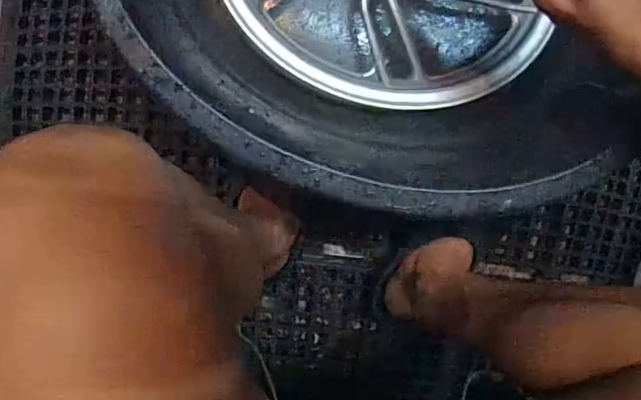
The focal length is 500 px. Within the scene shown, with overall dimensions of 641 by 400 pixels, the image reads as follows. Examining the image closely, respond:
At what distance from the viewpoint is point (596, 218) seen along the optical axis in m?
0.657

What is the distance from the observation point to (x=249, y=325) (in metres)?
0.665

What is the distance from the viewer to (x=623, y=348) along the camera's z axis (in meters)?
0.276

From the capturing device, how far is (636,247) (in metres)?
0.665

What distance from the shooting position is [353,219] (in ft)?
2.229
